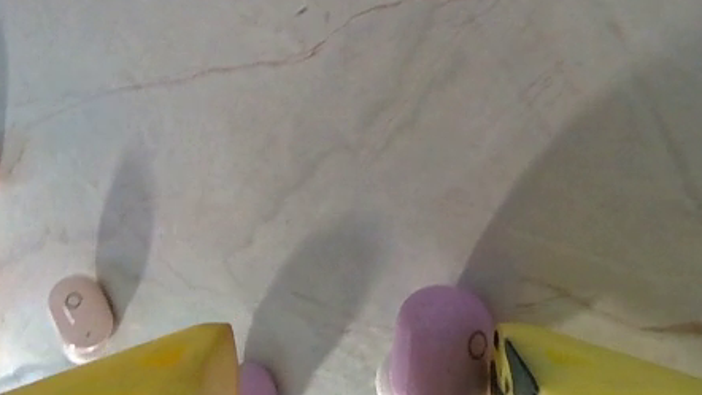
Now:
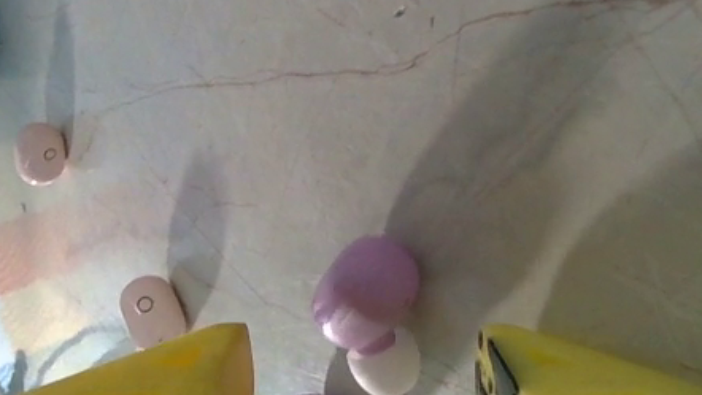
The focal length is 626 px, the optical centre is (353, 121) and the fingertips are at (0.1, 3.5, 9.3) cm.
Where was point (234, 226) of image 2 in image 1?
[161, 216]
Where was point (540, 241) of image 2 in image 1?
[416, 192]
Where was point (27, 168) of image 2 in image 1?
out of view
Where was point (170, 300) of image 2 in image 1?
[98, 298]
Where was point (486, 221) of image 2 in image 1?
[373, 180]
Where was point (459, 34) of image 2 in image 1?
[348, 24]
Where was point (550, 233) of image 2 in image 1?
[422, 184]
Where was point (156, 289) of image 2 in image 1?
[84, 288]
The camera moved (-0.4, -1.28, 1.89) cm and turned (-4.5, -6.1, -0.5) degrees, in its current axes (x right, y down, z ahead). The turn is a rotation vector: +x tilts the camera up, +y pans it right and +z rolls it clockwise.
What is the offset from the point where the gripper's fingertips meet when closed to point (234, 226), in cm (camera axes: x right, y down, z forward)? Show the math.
In image 1: (161, 216)
Lens distortion: small
With the camera's turn undone = (161, 216) rotated by (4.5, 6.1, 0.5) degrees = (233, 163)
Parallax in y = 163 - 226 = -63 px
Pixels from centre = 163 - 121 = 42 px
Depth = (focal length * move down - pixels from centre * move ahead) / parallax = (626 * (-1.28) - 42 * 1.89) / (-63) = (-801.28 - 79.38) / (-63) = -880.66 / (-63) = 14.0 cm
Right of the camera = (x - centre x) * depth / focal length = (234 - 353) * 14.0 / 626 = -2.7 cm
Down from the camera = (y - centre y) * depth / focal length = (226 - 121) * 14.0 / 626 = 2.3 cm
Offset = (right, down, depth) - fingertips = (-2.7, 2.3, 14.0) - (0.1, 3.5, 9.3) = (-2.8, -1.2, 4.7) cm
Between the fingers? no
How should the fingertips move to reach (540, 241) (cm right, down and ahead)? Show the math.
In image 1: (416, 192)
Lens distortion: small
With the camera's turn undone = (416, 192) rotated by (4.5, 6.1, 0.5) degrees = (483, 144)
Parallax in y = 144 - 241 = -97 px
Pixels from centre = 144 - 121 = 23 px
Depth = (focal length * move down - pixels from centre * move ahead) / parallax = (626 * (-1.28) - 23 * 1.89) / (-97) = (-801.28 - 43.47) / (-97) = -844.75 / (-97) = 8.7 cm
Right of the camera = (x - centre x) * depth / focal length = (540 - 353) * 8.7 / 626 = 2.6 cm
Down from the camera = (y - centre y) * depth / focal length = (241 - 121) * 8.7 / 626 = 1.7 cm
Offset = (right, down, depth) - fingertips = (2.6, 1.7, 8.7) - (0.1, 3.5, 9.3) = (2.5, -1.8, -0.6) cm
Between the fingers? no
